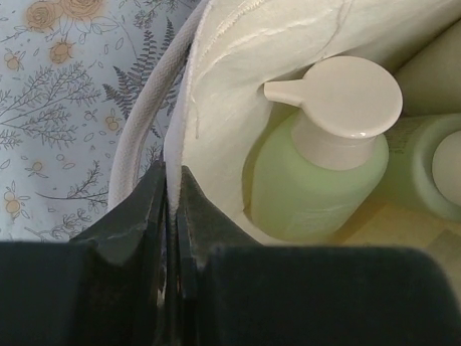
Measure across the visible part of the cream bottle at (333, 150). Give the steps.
Real span ≈ 6.8 cm
Endpoints: (265, 141), (387, 157)
Span in pixels = sqrt((387 - 265)^2 + (157 - 141)^2) = 123 px
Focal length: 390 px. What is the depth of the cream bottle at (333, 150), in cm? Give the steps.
Distance = focal length * real span / span in pixels = 390 * 6.8 / 123 = 21.6 cm
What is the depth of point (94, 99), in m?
0.358
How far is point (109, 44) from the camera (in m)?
0.361
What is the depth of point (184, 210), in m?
0.097
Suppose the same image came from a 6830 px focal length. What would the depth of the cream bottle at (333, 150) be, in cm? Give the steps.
Distance = focal length * real span / span in pixels = 6830 * 6.8 / 123 = 377.6 cm
